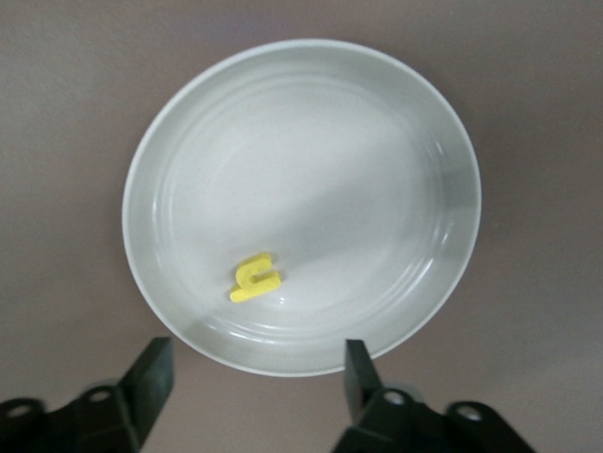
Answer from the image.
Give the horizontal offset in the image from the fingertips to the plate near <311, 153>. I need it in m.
0.025 to the right

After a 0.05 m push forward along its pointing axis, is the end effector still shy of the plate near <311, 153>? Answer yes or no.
Yes

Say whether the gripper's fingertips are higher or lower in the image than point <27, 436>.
Higher

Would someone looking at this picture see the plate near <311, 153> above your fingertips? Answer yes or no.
Yes

